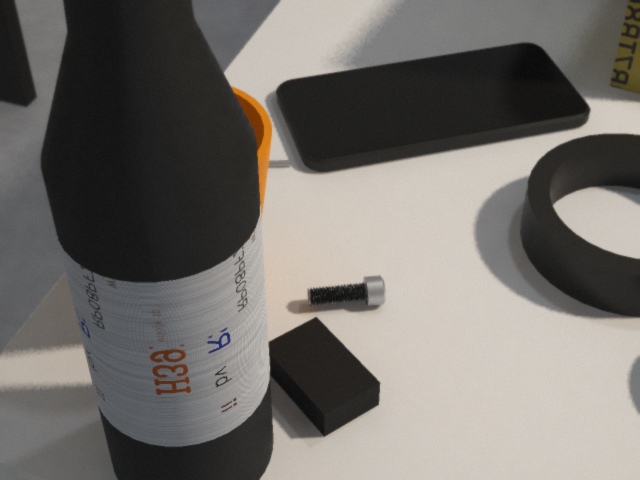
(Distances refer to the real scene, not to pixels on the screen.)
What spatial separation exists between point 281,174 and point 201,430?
19.3 cm

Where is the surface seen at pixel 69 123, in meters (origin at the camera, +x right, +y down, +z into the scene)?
(-0.064, -0.030, 0.260)

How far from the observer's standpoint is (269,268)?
17.63 inches

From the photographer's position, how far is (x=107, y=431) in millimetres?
347

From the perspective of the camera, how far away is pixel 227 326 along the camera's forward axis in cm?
30.3

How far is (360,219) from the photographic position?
47.1 cm

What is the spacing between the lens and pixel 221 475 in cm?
34.8

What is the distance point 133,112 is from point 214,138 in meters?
0.023

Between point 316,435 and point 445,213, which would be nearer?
point 316,435

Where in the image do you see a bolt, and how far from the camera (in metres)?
(351, 292), 0.425 metres

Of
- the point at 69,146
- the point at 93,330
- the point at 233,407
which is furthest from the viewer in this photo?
the point at 233,407

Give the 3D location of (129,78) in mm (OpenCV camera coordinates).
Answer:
(-46, -39, 249)

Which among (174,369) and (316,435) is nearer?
(174,369)

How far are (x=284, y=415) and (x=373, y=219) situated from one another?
0.388 feet

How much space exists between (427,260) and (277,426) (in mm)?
110

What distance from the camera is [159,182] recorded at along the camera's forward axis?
26.1 cm

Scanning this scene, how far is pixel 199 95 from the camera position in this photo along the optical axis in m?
0.260

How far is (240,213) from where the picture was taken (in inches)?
11.10
